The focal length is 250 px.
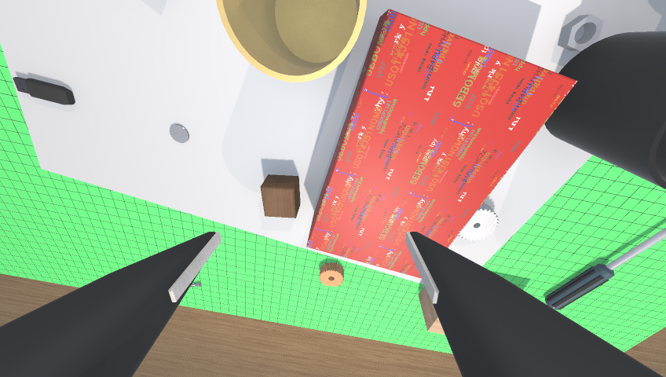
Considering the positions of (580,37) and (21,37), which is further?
(21,37)

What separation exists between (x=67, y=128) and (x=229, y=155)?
0.17 metres

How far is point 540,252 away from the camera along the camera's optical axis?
0.29 m

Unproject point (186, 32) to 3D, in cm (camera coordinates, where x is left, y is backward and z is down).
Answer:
(11.7, -19.7, -12.5)

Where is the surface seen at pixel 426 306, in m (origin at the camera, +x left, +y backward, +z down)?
(-0.120, -0.314, 0.151)

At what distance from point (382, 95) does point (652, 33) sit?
17.7 centimetres

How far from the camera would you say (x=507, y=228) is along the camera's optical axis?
0.27 metres

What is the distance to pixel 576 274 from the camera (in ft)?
0.99

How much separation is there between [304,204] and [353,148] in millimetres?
119

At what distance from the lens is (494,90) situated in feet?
0.50

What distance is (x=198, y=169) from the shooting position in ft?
0.86

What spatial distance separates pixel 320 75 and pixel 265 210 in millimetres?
161

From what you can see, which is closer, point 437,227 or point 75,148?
point 437,227

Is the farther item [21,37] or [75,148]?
[75,148]

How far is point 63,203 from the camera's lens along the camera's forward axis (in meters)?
0.30

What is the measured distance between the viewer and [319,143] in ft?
0.78

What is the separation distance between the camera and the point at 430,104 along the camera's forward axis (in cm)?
15.8
